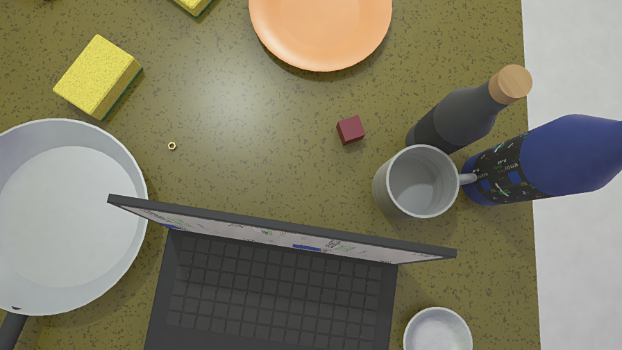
Query: Quick one: depth of the sponge at (98, 78) in centimetres? No need to be exact. Say it as you would aloud.
Result: Fifty-two centimetres
Query: Is the laptop at (271, 282) at a shallower depth than the point at (564, 149)? (yes/no)
Result: No
Query: which is deeper the point at (568, 107) or the mug at (418, 183)
Result: The point at (568, 107)
Query: Is it the point at (536, 208) or the point at (409, 231) that's closer to the camera?
Result: The point at (409, 231)
Query: camera to the point at (214, 348) distance pls
Measure in centimetres. No need to be exact. Say it as you would aloud.
Result: Fifty-one centimetres
